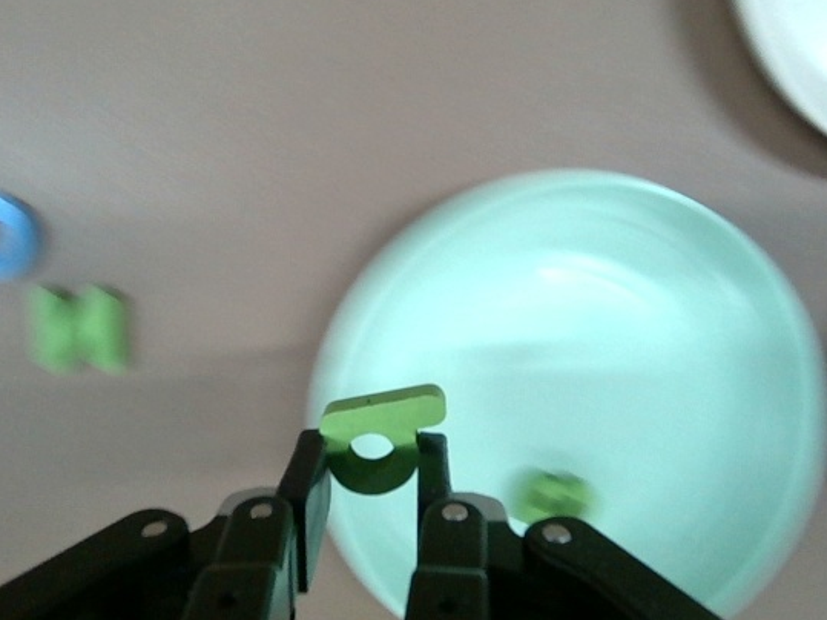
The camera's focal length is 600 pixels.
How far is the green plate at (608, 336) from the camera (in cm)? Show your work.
Actual size ≈ 12.4 cm
Edges: (545, 471), (675, 193)
Apparent size = √((675 − 545)² + (471 − 193)²) = 307 px
Depth = focal length × actual size ÷ apparent size = 600 × 12.4 ÷ 307 = 24.2 cm
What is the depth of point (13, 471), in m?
0.240
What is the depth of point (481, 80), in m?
0.238
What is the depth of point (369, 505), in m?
0.232
